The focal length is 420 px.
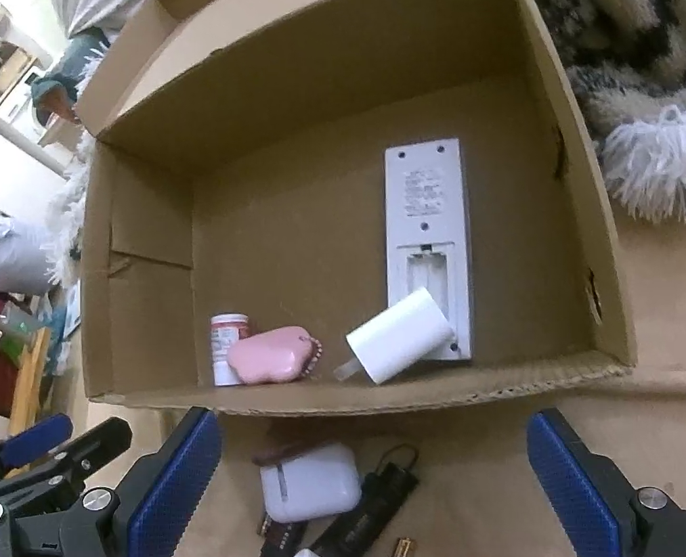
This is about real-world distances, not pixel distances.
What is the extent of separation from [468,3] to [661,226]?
0.162 m

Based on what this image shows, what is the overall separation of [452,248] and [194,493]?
170mm

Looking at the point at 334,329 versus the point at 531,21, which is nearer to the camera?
the point at 531,21

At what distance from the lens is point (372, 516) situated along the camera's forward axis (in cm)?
19.0

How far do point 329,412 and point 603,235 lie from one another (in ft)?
0.371

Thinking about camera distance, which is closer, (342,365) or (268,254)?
(342,365)

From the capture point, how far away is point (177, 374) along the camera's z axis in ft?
0.954

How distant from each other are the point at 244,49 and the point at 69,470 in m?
0.223

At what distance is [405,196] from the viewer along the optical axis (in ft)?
0.742

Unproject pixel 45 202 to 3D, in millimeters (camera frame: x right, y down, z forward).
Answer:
(-1993, -526, 2230)

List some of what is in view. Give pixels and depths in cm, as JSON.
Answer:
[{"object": "rug", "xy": [638, 34], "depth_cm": 18.1}, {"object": "cardboard box", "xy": [137, 264], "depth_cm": 27.7}, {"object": "earbud case", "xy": [310, 482], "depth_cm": 20.2}, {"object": "bottle", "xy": [221, 346], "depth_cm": 26.8}, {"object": "charger", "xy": [396, 344], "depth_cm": 17.7}, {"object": "remote control", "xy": [426, 224], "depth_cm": 22.0}]

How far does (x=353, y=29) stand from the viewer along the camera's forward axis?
19.0 cm

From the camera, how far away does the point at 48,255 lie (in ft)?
1.466

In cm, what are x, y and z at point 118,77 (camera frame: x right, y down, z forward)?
(-18.5, -16.4, 27.6)

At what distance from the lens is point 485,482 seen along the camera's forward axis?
0.179m

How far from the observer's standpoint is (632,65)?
0.672 feet

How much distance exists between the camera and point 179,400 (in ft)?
0.664

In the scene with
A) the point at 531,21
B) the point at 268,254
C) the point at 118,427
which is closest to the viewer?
the point at 531,21
